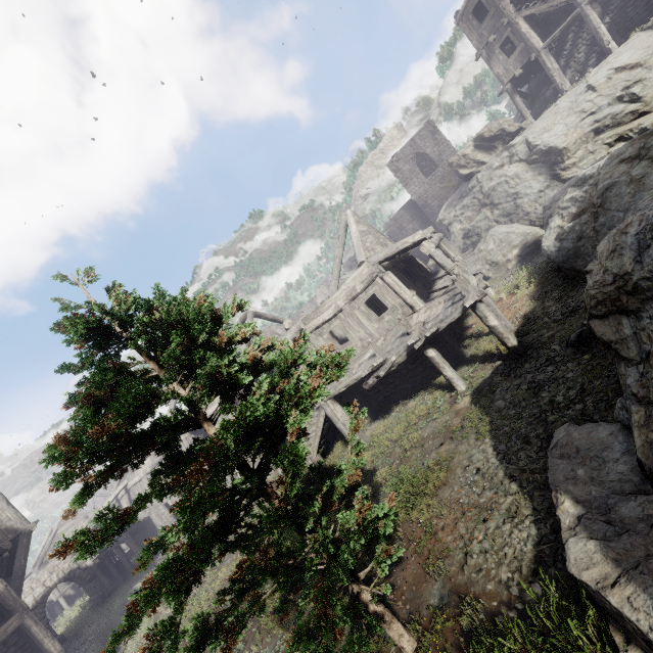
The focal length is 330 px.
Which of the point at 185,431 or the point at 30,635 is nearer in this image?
the point at 185,431

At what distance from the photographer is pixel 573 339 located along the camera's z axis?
28.5ft

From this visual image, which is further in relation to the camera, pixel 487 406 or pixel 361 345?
pixel 361 345

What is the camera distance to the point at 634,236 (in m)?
5.09

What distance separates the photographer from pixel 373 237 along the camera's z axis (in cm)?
1790

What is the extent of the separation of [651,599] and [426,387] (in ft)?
35.2

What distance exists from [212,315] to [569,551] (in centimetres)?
614

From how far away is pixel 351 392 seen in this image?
50.7 ft

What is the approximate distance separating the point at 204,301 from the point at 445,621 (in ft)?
21.7

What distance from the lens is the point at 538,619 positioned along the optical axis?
13.4ft

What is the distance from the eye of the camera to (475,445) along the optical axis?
8.53 meters

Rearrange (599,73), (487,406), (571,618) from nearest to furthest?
1. (571,618)
2. (487,406)
3. (599,73)

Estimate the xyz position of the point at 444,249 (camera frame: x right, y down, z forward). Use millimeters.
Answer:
(5997, -3910, 16672)

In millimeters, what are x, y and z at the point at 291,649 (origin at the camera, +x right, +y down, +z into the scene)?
(-388, 3607, 3658)

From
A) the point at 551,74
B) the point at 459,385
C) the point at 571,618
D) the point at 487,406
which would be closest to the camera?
the point at 571,618

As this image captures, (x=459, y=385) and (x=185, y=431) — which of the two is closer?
(x=185, y=431)

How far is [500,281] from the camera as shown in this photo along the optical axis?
1801 cm

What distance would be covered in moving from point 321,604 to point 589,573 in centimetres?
318

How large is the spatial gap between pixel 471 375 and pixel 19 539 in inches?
856

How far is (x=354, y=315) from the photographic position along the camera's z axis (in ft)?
48.1

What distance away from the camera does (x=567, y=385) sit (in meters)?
7.80

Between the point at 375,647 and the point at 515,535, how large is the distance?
10.6 feet

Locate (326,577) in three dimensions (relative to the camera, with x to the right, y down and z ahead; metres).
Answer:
(0.00, 3.52, 4.58)
